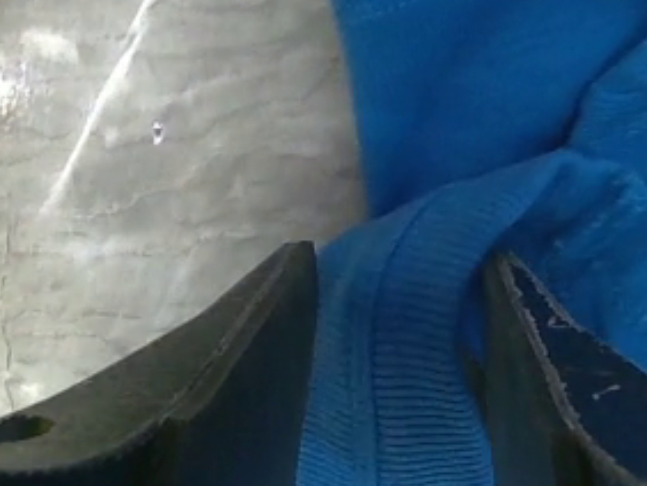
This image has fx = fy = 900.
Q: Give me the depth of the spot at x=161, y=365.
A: 9.7 cm
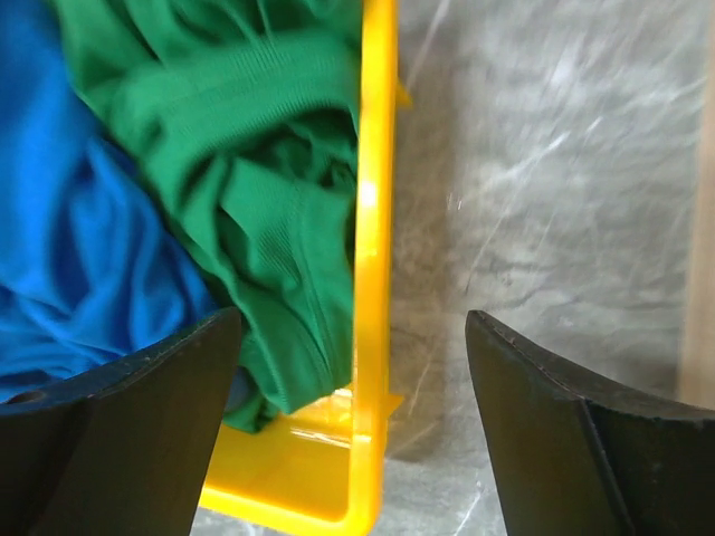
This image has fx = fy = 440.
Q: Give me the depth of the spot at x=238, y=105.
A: 17.3 cm
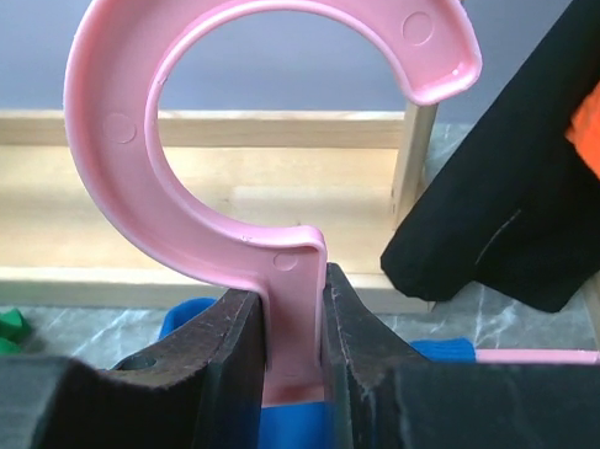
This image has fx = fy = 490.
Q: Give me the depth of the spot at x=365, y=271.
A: 50.2 cm
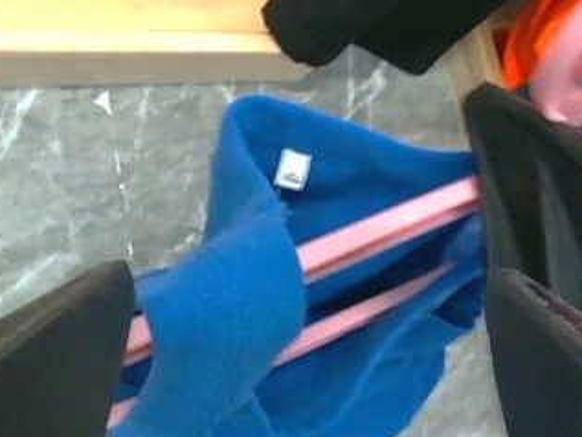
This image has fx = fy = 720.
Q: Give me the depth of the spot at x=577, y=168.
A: 18.6 cm
